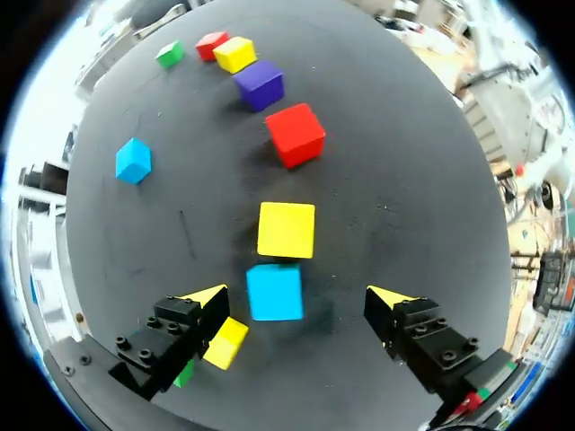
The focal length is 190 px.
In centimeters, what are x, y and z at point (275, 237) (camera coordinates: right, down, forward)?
(-1.1, 1.0, 10.3)

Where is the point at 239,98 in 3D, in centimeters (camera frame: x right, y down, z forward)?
(-5.3, -11.4, 14.6)

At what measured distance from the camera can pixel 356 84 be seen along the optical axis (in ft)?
0.466

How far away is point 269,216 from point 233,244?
0.048 meters

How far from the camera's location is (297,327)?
0.414 feet

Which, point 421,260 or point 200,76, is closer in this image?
point 421,260

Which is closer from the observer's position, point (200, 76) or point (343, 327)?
point (343, 327)

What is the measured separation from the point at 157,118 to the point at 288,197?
18.4 cm

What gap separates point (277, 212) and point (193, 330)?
0.074 metres

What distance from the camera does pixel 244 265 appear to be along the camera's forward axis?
132 millimetres

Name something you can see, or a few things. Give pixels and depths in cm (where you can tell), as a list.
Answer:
- light blue cube [274,292]: 10.0 cm
- green cube [183,373]

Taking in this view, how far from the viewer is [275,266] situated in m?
0.114

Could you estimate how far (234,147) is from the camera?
0.141 meters

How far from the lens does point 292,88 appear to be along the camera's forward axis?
0.472 ft

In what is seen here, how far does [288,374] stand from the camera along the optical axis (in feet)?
0.399

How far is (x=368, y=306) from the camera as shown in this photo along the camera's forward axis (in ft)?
0.324

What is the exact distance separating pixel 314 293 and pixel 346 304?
2.6cm

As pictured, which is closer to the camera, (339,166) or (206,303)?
(206,303)
